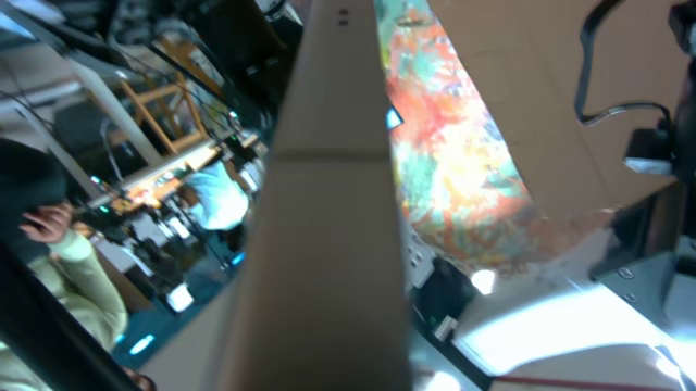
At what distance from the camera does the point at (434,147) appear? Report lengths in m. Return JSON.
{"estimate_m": 2.65}
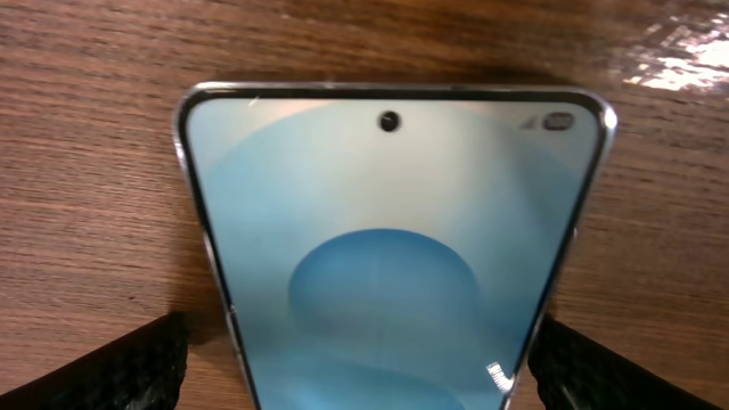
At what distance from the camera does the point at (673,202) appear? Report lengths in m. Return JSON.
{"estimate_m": 0.08}
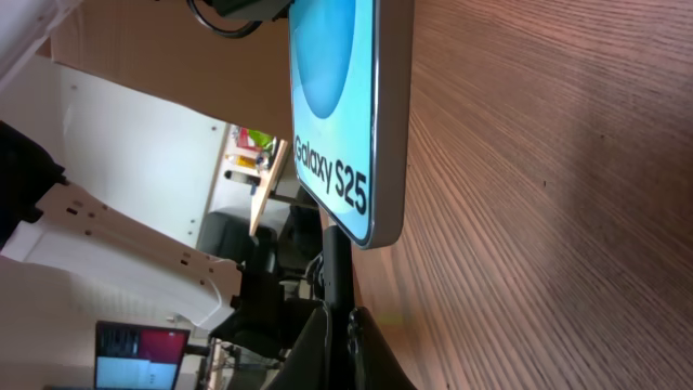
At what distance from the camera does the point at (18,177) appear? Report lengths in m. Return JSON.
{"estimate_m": 0.28}
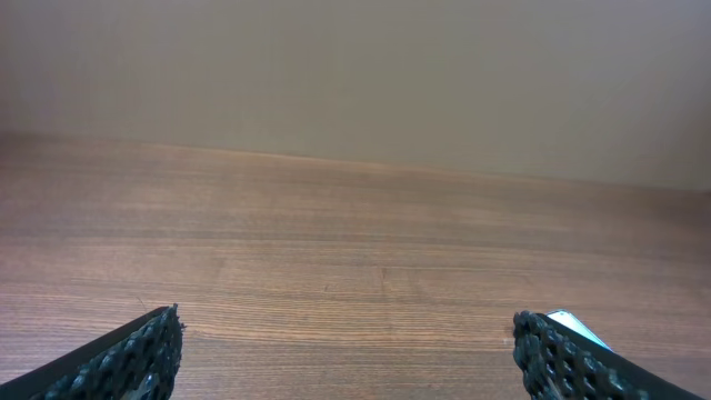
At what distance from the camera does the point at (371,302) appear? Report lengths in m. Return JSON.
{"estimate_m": 0.34}
